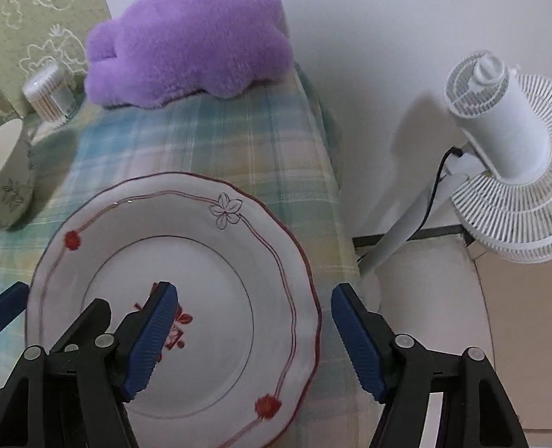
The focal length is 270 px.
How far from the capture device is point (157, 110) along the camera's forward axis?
0.774 ft

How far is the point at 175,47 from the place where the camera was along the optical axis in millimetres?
188

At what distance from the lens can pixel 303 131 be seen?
0.216m

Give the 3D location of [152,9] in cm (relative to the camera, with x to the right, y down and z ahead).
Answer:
(-11.0, -20.0, 16.8)

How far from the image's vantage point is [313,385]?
0.128 metres

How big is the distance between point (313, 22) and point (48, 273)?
0.368 m

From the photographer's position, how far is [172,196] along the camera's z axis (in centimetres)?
15.3

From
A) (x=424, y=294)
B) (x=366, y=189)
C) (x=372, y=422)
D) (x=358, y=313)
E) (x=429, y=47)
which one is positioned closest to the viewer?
(x=358, y=313)

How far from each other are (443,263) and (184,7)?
1.111m

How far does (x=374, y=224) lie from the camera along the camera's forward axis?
2.469 feet

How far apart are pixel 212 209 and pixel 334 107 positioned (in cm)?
32.3

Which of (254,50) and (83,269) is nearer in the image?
(83,269)

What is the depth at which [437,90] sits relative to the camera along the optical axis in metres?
0.353

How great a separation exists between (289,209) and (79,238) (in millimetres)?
142

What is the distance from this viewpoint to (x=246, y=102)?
0.236 metres

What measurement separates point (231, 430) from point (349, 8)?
405 mm

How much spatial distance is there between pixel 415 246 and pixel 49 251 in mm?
1075

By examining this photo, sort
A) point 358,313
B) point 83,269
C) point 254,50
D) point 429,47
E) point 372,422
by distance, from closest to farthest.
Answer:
point 358,313 < point 372,422 < point 83,269 < point 254,50 < point 429,47

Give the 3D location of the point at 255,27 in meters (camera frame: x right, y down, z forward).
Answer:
(-0.015, -0.180, 0.197)

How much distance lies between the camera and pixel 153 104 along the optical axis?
0.230 meters

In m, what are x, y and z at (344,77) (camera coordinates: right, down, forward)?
(0.103, -0.210, 0.337)

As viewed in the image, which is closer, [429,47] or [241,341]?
[241,341]

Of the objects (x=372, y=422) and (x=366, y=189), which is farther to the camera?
(x=366, y=189)
